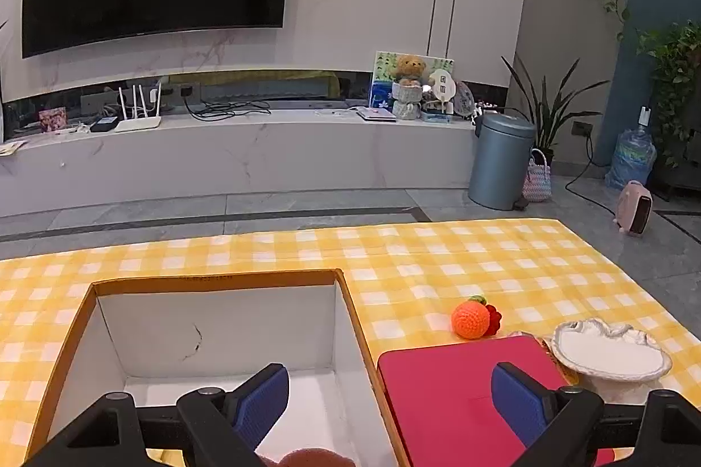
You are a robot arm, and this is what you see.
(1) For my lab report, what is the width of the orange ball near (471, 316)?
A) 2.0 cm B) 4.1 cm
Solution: B)
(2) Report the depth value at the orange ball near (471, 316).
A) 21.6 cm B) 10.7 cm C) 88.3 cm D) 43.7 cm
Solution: D)
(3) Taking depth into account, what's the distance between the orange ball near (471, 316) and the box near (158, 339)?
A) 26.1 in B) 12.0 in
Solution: B)
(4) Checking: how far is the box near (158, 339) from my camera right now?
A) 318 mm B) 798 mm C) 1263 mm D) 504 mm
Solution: A)
